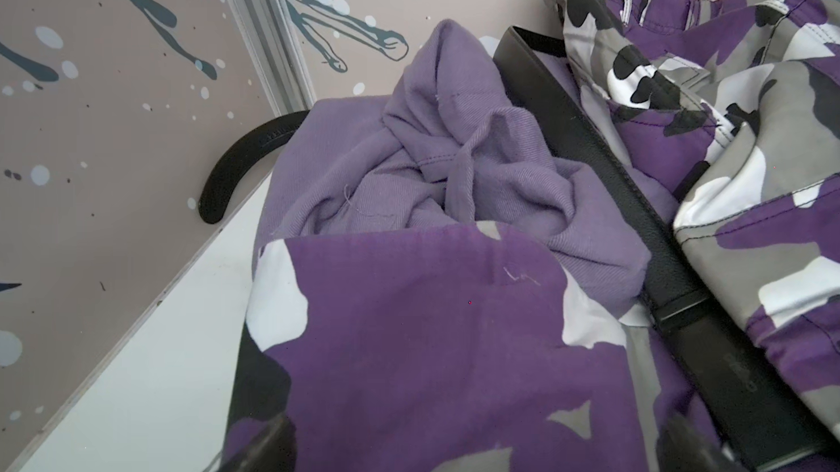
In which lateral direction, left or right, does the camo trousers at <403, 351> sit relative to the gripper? I'm going with left.
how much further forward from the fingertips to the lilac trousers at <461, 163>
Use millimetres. The lilac trousers at <461, 163>: 154 millimetres.
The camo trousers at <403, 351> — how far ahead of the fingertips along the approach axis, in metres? Still 0.034 metres.
